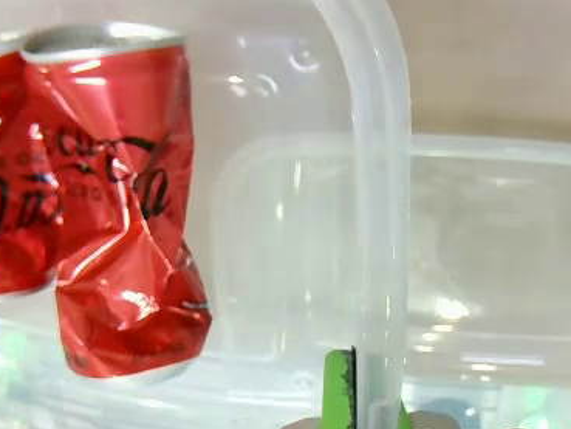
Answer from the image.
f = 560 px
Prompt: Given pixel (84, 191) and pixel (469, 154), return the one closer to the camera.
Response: Pixel (84, 191) is in front.

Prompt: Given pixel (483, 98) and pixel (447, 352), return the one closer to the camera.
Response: Pixel (483, 98) is in front.

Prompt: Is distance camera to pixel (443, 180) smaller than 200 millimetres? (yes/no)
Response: no

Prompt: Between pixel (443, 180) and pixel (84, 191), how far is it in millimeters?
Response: They're about 243 millimetres apart.

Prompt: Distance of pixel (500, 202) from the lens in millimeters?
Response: 346 millimetres.

